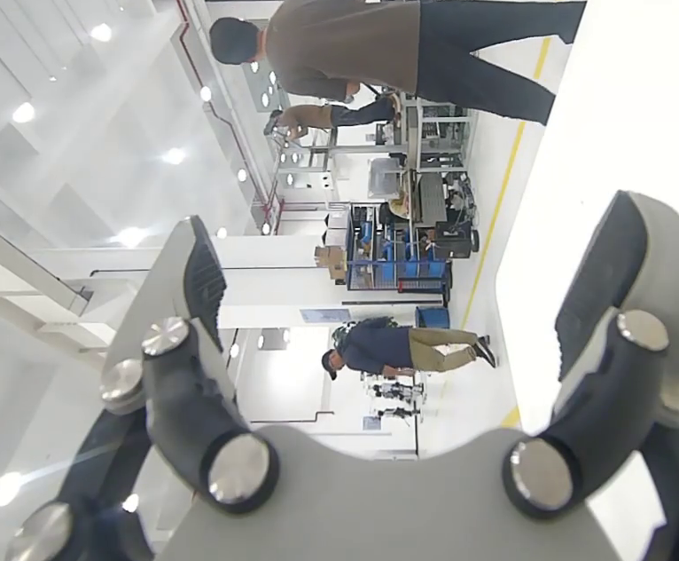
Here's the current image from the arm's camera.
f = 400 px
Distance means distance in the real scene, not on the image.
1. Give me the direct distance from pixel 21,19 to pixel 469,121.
12.2 feet.
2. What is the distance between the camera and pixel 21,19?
8.4 feet.
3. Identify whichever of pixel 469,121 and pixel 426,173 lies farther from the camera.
Pixel 426,173.
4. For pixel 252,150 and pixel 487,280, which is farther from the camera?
Pixel 252,150.
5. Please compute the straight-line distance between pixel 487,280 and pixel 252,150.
14.5 feet.
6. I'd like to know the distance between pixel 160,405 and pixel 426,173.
15.8 feet.
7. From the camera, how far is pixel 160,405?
0.3 feet.
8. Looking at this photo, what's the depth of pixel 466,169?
14.6 feet.
